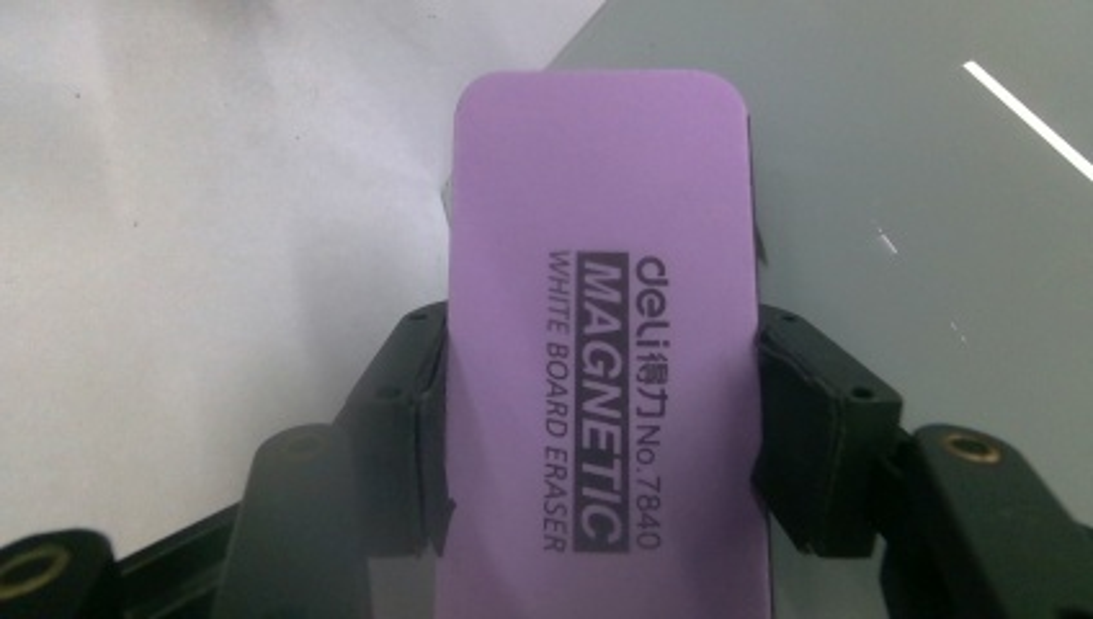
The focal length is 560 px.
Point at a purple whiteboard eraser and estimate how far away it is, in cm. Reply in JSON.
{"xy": [609, 522], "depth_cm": 7.2}
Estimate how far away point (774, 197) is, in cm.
11.5
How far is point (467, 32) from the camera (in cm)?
24.4
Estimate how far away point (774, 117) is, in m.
0.117
